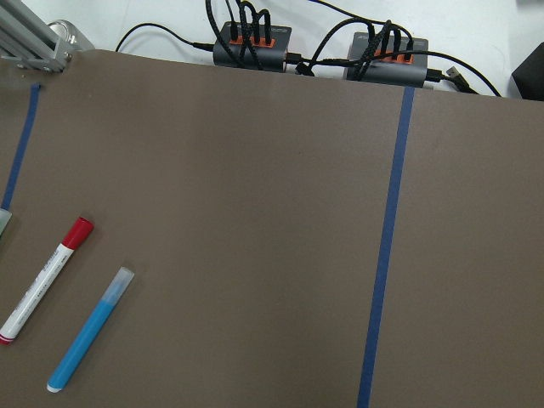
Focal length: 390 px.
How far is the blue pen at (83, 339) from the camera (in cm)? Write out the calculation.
Real size ~ 13.3 cm
Edges: (51, 391), (128, 270)
Size in pixels = sqrt((128 - 51)**2 + (391 - 270)**2) = 143 px
Distance = focal length * real size / size in pixels = 390 * 13.3 / 143 = 36.3 cm
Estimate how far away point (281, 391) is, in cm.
35.9
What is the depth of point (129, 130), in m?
0.423
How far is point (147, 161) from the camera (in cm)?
41.4
